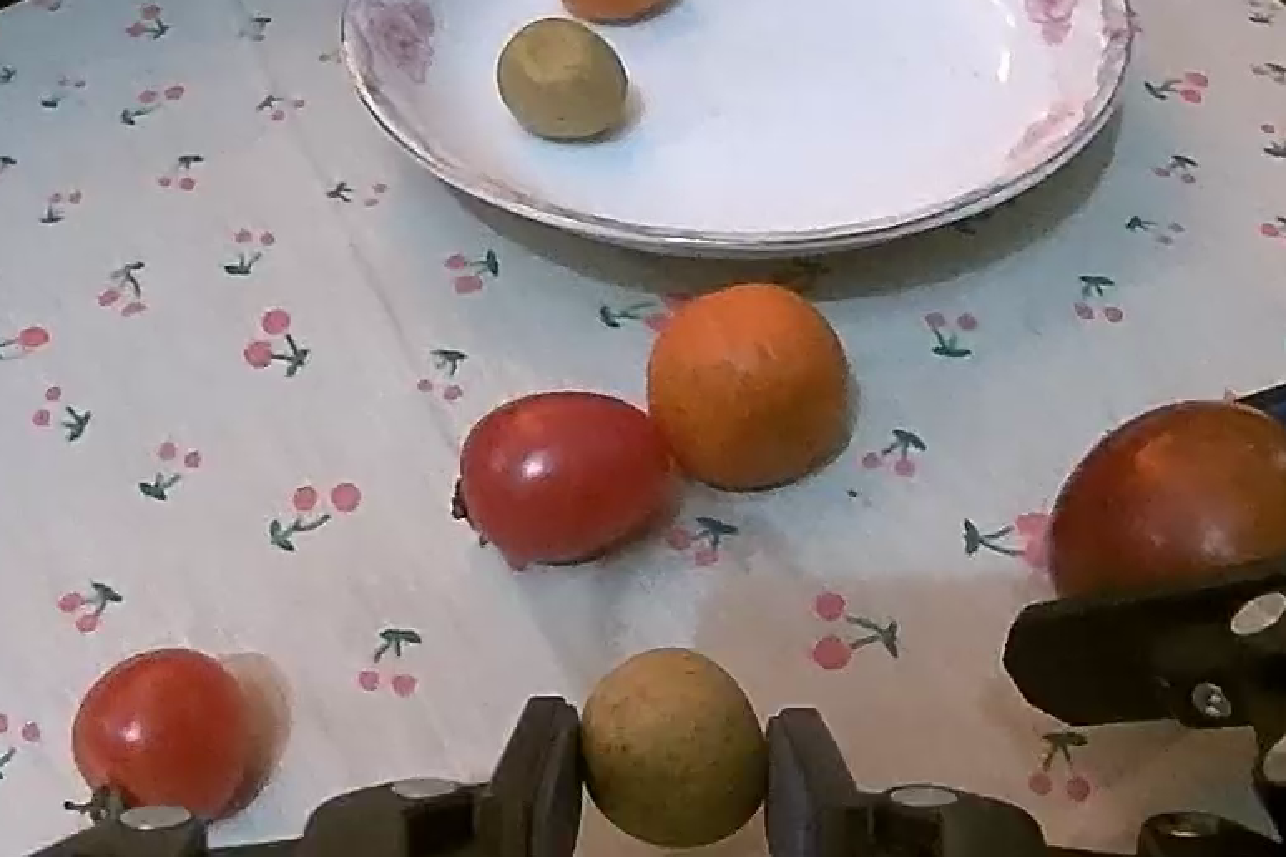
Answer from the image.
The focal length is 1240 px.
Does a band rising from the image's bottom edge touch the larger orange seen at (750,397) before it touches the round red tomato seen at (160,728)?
No
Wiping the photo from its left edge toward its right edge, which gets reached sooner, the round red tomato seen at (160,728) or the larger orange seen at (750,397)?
The round red tomato
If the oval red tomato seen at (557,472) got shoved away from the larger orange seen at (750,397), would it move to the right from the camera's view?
No
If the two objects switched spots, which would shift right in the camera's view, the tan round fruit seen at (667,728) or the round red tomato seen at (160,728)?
The round red tomato
